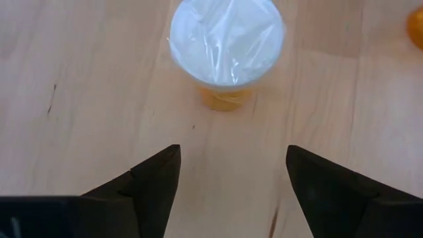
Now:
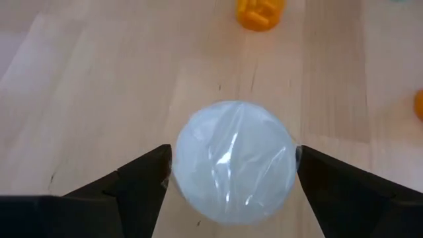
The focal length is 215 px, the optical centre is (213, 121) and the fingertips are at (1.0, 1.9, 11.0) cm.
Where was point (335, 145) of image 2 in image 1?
[324, 61]
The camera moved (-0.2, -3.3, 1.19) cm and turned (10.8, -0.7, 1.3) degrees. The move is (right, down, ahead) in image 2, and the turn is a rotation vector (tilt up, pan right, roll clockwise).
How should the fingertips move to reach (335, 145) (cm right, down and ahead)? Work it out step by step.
In image 1: (324, 61)
Lens distortion: small
Without the rotation = (324, 61) rotated by (-10.8, 0.7, -1.3) degrees = (323, 100)
Disparity in y = 100 − 145 = -45 px
Pixels from centre = 100 − 121 = -21 px
Depth = (focal length × move down − pixels from centre × move ahead) ÷ disparity = (215 × (-3.3) − (-21) × 1.19) ÷ (-45) = (-709.5 − (-24.99)) ÷ (-45) = -684.51 ÷ (-45) = 15.2 cm
Right of the camera = (x − centre x) × depth ÷ focal length = (335 − 213) × 15.2 ÷ 215 = 8.6 cm
Down from the camera = (y − centre y) × depth ÷ focal length = (145 − 121) × 15.2 ÷ 215 = 1.7 cm
Offset = (right, down, depth) − fingertips = (8.6, 1.7, 15.2) − (1.0, 1.9, 11.0) = (7.6, -0.2, 4.2) cm
Between the fingers? no
